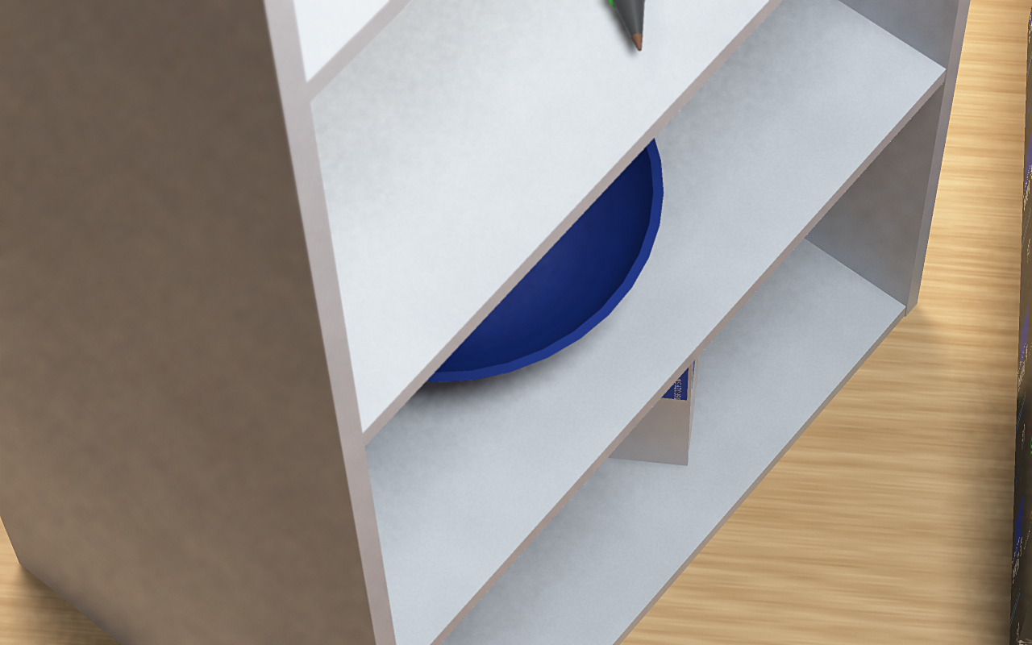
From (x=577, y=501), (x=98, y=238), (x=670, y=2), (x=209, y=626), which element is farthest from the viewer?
(x=577, y=501)

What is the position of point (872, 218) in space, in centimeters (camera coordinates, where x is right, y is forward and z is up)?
(12.0, 103.6, 3.5)

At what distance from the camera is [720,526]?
40.67 inches

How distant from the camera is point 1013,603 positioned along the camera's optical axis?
3.301ft

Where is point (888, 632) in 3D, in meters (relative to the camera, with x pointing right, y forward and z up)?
(0.122, 1.014, -0.102)

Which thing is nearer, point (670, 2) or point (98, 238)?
point (98, 238)

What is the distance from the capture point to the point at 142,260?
0.708 meters

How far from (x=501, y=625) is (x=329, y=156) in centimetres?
29.7

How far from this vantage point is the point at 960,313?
1.071 m

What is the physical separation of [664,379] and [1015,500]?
193mm

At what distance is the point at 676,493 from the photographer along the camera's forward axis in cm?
103.3

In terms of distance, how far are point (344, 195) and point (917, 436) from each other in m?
0.357

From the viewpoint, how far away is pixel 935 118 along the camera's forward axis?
961mm

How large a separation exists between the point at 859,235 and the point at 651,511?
0.390ft

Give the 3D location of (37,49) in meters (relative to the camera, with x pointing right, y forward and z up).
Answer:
(-0.101, 0.652, 0.058)

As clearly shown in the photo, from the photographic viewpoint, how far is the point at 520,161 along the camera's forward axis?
750 mm

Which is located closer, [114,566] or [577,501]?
[114,566]

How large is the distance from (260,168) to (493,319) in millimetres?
284

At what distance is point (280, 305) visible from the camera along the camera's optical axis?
2.185 feet

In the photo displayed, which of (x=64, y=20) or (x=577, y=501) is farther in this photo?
(x=577, y=501)

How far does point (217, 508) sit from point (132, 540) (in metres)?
0.095

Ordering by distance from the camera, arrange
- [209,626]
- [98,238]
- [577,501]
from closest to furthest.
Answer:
1. [98,238]
2. [209,626]
3. [577,501]

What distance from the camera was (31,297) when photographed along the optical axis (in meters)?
0.792
